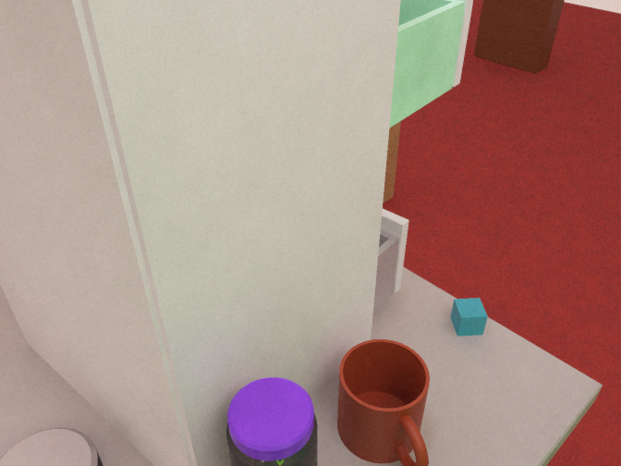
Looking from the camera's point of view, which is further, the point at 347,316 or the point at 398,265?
the point at 398,265

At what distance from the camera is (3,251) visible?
47.8cm

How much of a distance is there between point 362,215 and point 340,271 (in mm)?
51

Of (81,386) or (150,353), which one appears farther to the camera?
(81,386)

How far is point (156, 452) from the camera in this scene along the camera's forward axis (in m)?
0.463

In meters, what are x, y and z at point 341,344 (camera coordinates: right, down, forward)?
(0.030, 0.107, 0.539)

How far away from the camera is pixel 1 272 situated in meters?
0.521

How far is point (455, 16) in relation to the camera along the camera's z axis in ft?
1.629

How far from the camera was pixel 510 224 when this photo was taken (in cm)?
214.7

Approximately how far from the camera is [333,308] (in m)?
0.494

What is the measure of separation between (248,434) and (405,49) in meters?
0.315

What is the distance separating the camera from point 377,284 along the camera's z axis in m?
0.597

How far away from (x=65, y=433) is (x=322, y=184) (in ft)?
1.010

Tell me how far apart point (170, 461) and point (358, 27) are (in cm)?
35.7

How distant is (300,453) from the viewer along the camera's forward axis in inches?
14.60

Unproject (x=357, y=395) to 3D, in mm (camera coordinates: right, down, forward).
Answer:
(45, 157, 541)
